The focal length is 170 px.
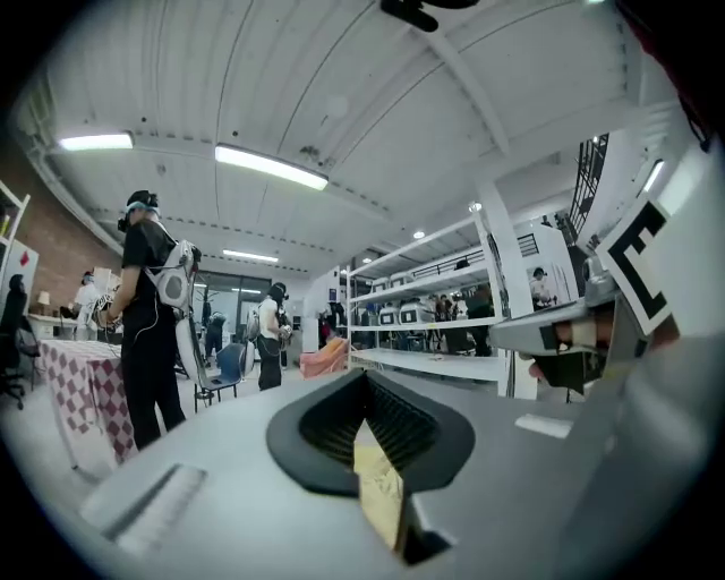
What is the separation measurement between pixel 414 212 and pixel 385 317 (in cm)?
171.5

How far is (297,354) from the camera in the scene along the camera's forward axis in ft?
15.207

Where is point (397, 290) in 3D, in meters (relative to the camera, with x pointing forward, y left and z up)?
(1.949, -0.411, -0.049)

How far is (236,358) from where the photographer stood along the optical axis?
5.185 ft

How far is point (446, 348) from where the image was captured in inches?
80.36

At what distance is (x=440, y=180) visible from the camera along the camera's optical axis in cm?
214.7

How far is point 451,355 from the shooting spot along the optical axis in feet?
6.446

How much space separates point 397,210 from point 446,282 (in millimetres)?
1769

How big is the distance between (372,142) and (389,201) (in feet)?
3.586

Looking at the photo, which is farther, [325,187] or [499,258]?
[325,187]

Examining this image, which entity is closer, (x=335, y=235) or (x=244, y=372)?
(x=244, y=372)

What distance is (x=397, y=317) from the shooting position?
213.8cm

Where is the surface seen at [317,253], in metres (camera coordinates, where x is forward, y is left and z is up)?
(4.261, 1.127, 0.855)

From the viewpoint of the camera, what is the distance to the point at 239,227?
113.19 inches

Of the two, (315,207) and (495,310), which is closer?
(495,310)

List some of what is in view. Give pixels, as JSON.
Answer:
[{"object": "pants", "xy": [378, 489]}]

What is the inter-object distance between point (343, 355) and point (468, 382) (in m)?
1.739

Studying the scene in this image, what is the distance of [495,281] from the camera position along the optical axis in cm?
110.5
